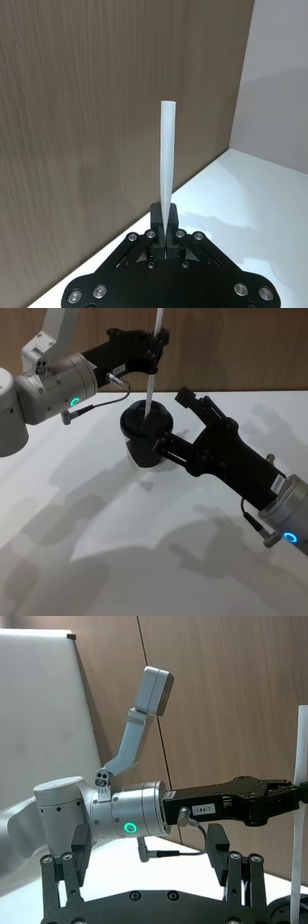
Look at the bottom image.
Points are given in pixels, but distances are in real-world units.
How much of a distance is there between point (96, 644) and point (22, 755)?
389 mm

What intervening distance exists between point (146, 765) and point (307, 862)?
435 millimetres

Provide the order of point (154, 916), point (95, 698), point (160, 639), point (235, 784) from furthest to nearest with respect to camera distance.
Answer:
1. point (95, 698)
2. point (160, 639)
3. point (235, 784)
4. point (154, 916)

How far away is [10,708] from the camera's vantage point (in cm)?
77.5

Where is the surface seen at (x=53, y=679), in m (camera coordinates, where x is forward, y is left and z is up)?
(0.850, 0.314, 0.283)

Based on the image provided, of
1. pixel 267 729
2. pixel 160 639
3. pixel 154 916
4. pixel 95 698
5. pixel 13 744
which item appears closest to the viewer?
pixel 154 916

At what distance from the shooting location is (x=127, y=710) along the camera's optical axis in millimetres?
771

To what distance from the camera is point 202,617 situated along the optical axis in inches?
20.24

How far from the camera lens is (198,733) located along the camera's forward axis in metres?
0.601

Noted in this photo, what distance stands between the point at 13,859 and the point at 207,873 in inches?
16.61

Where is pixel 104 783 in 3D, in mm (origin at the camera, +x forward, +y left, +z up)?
(289, 52, -14)

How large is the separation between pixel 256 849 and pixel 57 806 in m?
0.432

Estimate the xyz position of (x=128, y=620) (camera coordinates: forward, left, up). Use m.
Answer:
(0.663, 0.061, 0.356)

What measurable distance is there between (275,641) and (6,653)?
69.7 centimetres

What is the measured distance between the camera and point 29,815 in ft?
1.005

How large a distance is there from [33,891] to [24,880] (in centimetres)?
7.5

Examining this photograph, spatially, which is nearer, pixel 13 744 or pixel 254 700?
pixel 254 700

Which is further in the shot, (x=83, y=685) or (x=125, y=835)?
(x=83, y=685)

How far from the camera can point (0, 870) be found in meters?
0.281

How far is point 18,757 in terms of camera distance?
0.794 metres

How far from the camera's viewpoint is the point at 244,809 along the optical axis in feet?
0.822

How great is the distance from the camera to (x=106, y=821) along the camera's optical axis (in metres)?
0.282

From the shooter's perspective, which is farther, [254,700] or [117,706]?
[117,706]
